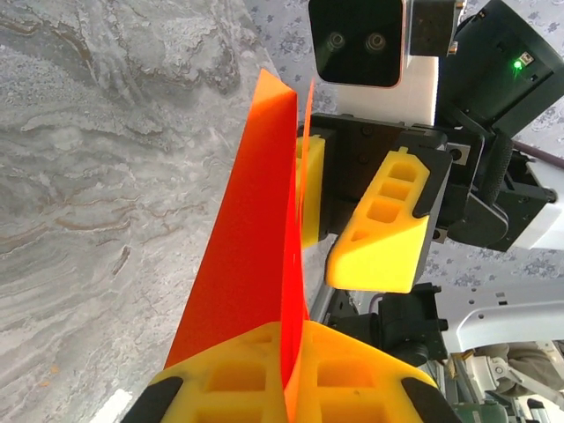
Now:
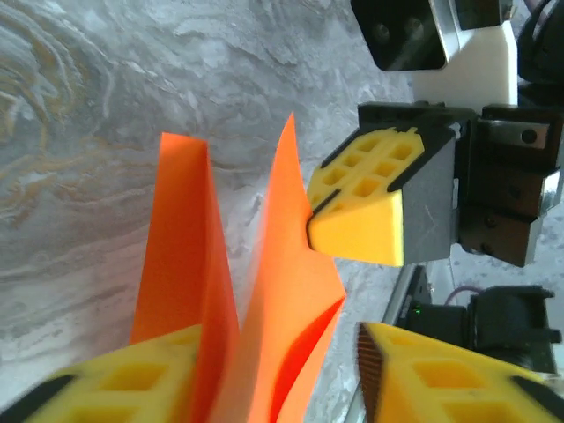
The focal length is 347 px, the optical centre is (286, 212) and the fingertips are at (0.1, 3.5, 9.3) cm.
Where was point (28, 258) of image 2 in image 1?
out of view
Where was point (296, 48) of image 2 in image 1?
[160, 118]
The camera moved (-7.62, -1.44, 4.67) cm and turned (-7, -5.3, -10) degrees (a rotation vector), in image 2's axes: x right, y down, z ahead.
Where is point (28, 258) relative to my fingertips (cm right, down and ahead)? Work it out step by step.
Same point in image 1: out of view, so can't triangulate
Estimated depth ~ 11.2 cm
Right of the camera = (x - centre x) * depth / focal length = (28 - 286) * 11.2 / 347 = -8.3 cm
Down from the camera = (y - centre y) * depth / focal length = (258 - 212) * 11.2 / 347 = 1.5 cm
From the fingertips = (right, down, depth) - fingertips = (-8.3, 1.5, 11.2) - (0.1, 3.5, 9.3) = (-8.4, -2.0, 1.9) cm
Is that point where the fingertips would close? no
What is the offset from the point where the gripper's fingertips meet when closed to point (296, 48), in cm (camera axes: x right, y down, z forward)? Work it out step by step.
Same point in image 1: (160, 118)
Lens distortion: small
Without the rotation = (160, 118) rotated by (7, 5.3, 10) degrees = (212, 56)
Parallax in x = 212 - 296 = -84 px
Pixels from centre = 212 - 286 = -74 px
Depth = (focal length * move right - pixels from centre * move ahead) / parallax = (347 * (-7.62) - (-74) * 4.67) / (-84) = (-2644.14 - (-345.58)) / (-84) = -2298.56 / (-84) = 27.4 cm
Right of the camera = (x - centre x) * depth / focal length = (296 - 286) * 27.4 / 347 = 0.8 cm
Down from the camera = (y - centre y) * depth / focal length = (48 - 212) * 27.4 / 347 = -12.9 cm
From the fingertips = (right, down, depth) - fingertips = (0.8, -12.9, 27.4) - (0.1, 3.5, 9.3) = (0.7, -16.4, 18.1) cm
Is that point where the fingertips would close? no
